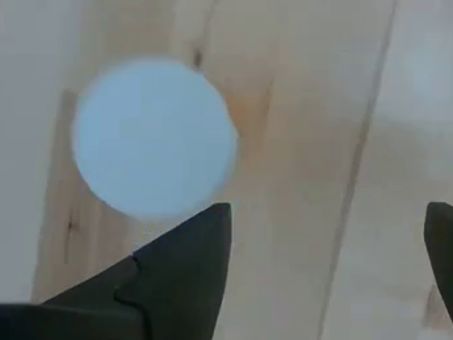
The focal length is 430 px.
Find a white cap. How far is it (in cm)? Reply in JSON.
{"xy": [152, 137], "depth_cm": 11.8}
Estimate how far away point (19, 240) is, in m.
0.19
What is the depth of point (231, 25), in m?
0.18
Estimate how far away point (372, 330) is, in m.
0.19
